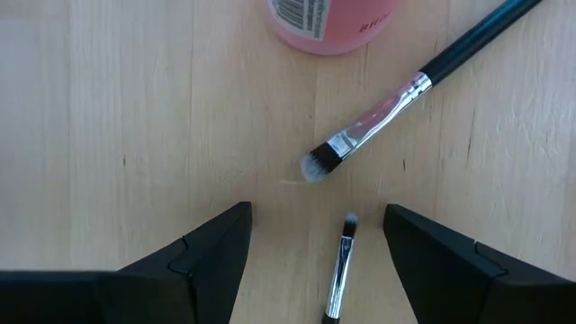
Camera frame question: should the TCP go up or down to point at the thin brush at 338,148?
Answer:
Up
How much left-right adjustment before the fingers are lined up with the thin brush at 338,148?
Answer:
Right: 0.6 centimeters
